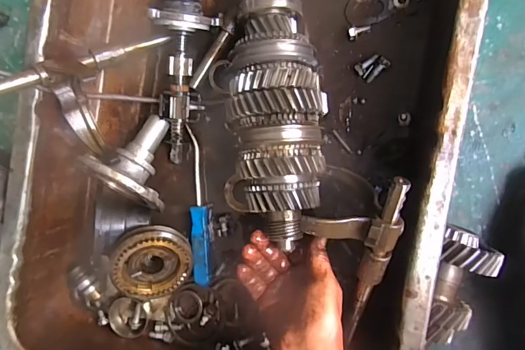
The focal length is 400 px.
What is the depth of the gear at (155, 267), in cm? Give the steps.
Edge pixels: (108, 264), (192, 264)
Physical span across the line of sight: about 10.0 cm
Span in pixels = 192 - 108 = 84 px
Distance = focal length * physical span / span in pixels = 400 * 10.0 / 84 = 47.6 cm
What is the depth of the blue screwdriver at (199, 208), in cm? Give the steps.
Edge pixels: (196, 138), (201, 287)
Physical span across the line of sight: about 18.2 cm
Span in pixels = sqrt((201 - 196)^2 + (287 - 138)^2) = 149 px
Distance = focal length * physical span / span in pixels = 400 * 18.2 / 149 = 48.9 cm
